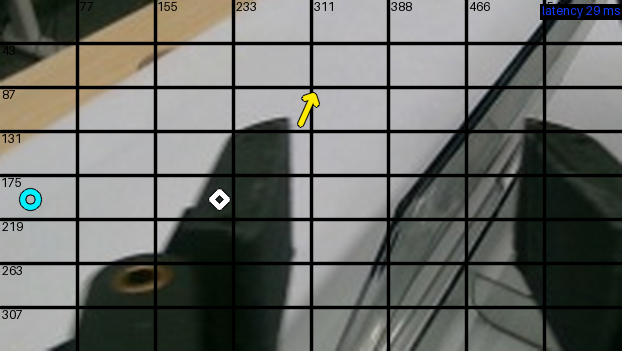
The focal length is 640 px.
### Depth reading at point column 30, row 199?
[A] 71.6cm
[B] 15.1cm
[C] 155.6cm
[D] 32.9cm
D

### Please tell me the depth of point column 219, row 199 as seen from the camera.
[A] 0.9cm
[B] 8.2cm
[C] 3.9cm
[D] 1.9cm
B

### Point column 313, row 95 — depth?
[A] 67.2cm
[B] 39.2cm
B

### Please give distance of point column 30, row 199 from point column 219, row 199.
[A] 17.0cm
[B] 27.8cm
B

